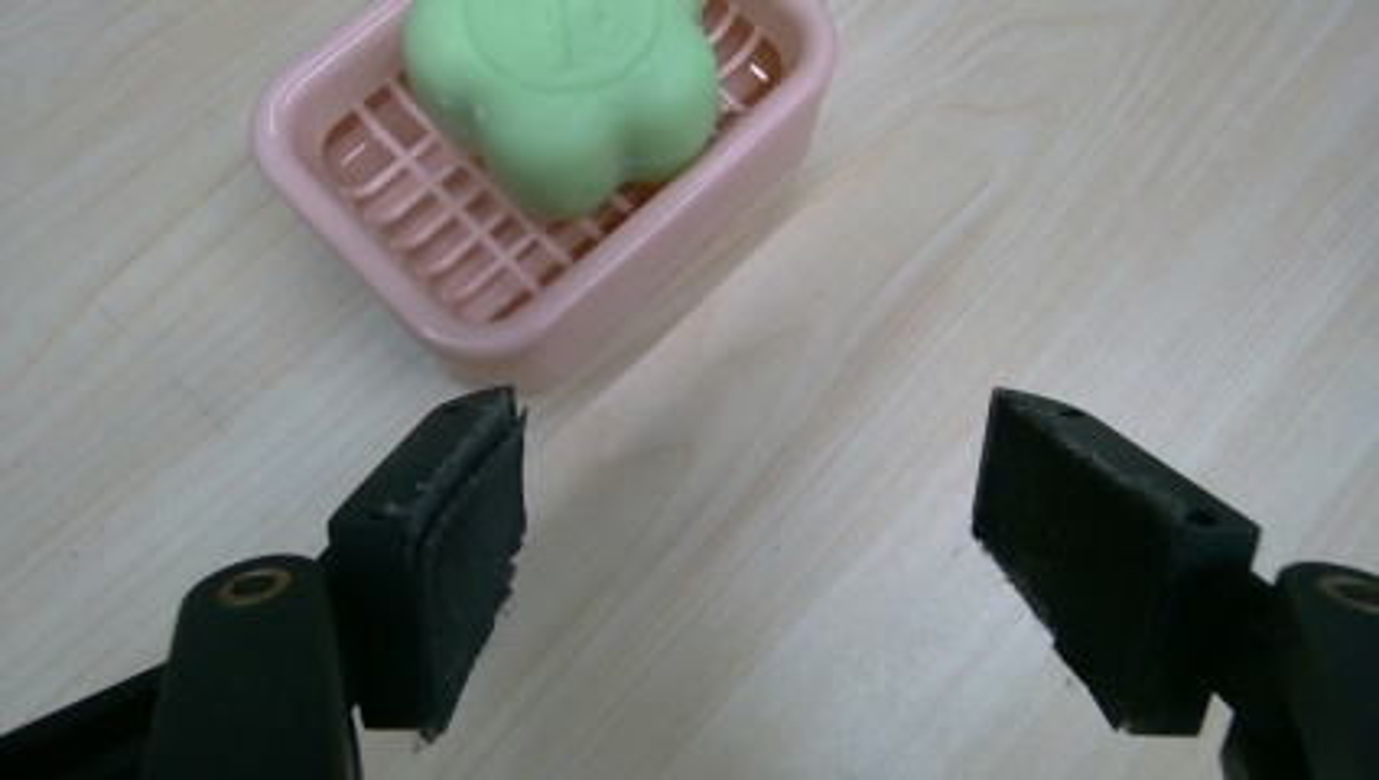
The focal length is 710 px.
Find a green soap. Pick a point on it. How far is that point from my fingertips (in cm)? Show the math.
Where the fingertips would meet: at (753, 430), depth ≈ 11.2 cm
Green soap: at (561, 86), depth ≈ 13.5 cm
Forward = object depth − fingertip depth = 13.5 − 11.2 = 2.3 cm
Right of the fingertips ≈ -3.5 cm
Down from the fingertips ≈ -6.5 cm
Distance = √(forward² + right² + down²) = √(2.3² + (-3.5)² + (-6.5)²) = 7.7 cm
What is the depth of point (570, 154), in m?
0.137
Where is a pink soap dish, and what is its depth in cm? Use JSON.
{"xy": [665, 264], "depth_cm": 17.0}
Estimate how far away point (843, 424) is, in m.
0.179
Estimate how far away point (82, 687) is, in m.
0.156
